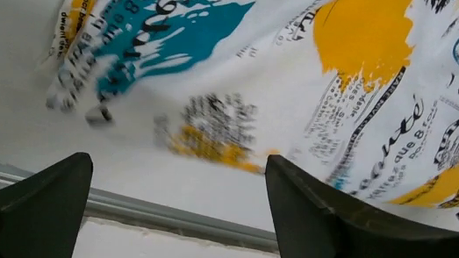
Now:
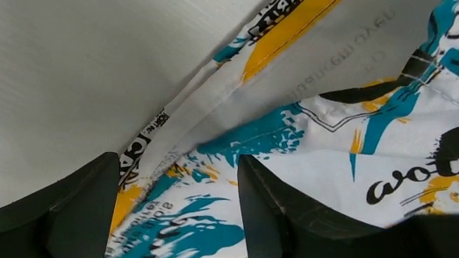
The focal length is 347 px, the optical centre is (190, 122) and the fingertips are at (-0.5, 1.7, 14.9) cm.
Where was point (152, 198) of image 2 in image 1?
out of view
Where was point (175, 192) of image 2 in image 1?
out of view
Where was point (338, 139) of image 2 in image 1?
out of view
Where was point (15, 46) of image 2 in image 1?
out of view
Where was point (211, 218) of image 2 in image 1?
[203, 1]
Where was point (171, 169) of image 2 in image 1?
out of view
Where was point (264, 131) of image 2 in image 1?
out of view
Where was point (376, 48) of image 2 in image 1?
out of view
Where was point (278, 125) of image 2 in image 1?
out of view
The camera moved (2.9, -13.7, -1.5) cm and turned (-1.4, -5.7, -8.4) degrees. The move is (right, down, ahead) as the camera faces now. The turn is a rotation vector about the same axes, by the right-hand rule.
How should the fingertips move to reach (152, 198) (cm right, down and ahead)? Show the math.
Match in image 1: out of view, so can't triangulate
Depth ≈ 20.1 cm
Right of the camera = (x − centre x) × depth ÷ focal length = (152 − 190) × 20.1 ÷ 347 = -2.2 cm
Down from the camera = (y − centre y) × depth ÷ focal length = (198 − 122) × 20.1 ÷ 347 = 4.4 cm
From the fingertips = (right, down, depth) − fingertips = (-2.2, 4.4, 20.1) − (-0.5, 1.7, 14.9) = (-1.7, 2.7, 5.2) cm
If I closed now, would that point be between the fingertips? no
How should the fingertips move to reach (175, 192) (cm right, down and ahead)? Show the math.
Match in image 1: out of view, so can't triangulate
Depth ≈ 19.9 cm
Right of the camera = (x − centre x) × depth ÷ focal length = (175 − 190) × 19.9 ÷ 347 = -0.9 cm
Down from the camera = (y − centre y) × depth ÷ focal length = (192 − 122) × 19.9 ÷ 347 = 4.0 cm
From the fingertips = (right, down, depth) − fingertips = (-0.9, 4.0, 19.9) − (-0.5, 1.7, 14.9) = (-0.4, 2.3, 5.0) cm
If I closed now, would that point be between the fingertips? no
